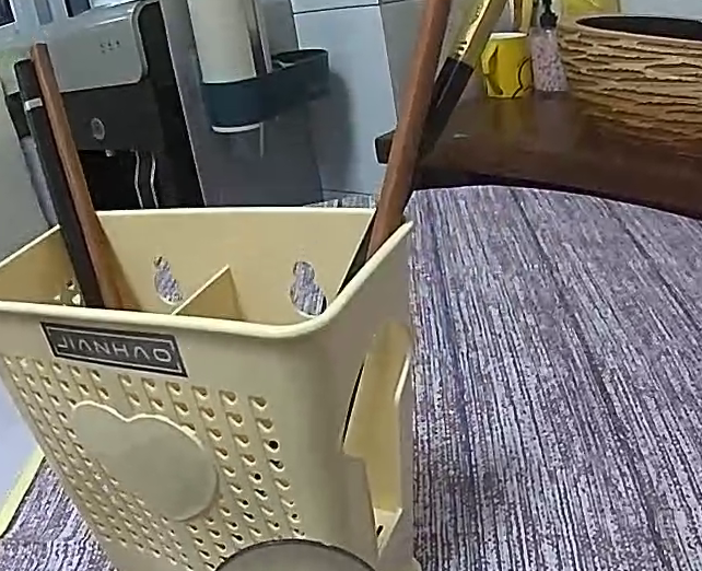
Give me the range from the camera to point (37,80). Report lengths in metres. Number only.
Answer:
0.238
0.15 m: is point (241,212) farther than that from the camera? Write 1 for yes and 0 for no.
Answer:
1
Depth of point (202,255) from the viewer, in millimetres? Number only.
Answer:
234
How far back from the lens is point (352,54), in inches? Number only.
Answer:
37.0
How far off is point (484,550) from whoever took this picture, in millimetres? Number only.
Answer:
264
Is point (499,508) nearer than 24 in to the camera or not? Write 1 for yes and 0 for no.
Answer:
1
